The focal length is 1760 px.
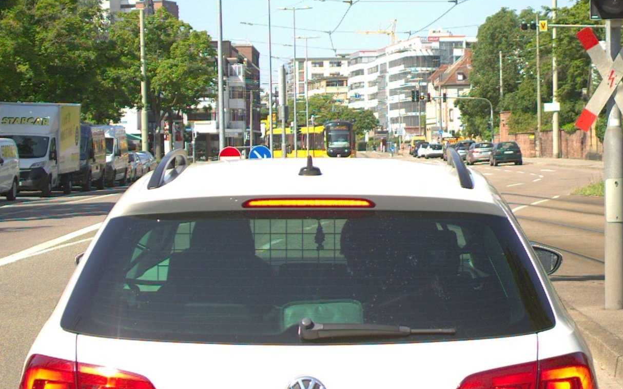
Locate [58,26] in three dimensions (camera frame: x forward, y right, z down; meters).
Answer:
(66.14, -9.49, -6.27)

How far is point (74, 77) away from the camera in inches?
2900

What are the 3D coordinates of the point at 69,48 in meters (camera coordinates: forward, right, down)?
(63.99, -8.78, -5.27)

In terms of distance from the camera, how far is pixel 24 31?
63558mm

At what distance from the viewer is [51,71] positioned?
2551 inches

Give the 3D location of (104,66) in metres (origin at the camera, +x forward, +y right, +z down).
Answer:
(74.71, -8.78, -5.40)

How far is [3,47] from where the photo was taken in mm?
55844

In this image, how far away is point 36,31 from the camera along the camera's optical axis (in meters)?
63.5

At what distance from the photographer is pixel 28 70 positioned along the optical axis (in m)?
65.1

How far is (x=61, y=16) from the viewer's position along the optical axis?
211ft

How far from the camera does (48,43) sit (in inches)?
2565

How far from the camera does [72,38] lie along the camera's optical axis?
63.7 metres
